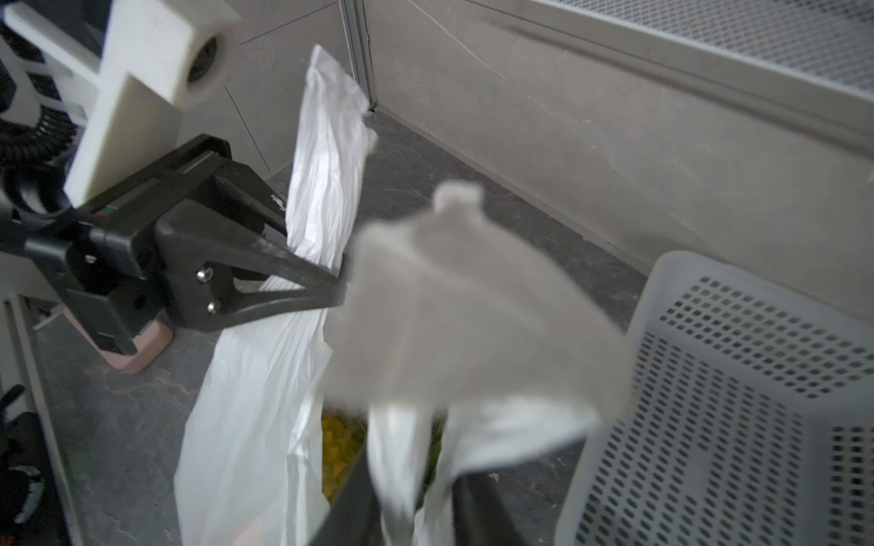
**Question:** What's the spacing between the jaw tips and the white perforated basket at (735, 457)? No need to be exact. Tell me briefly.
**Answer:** About 44 centimeters from the white perforated basket at (735, 457).

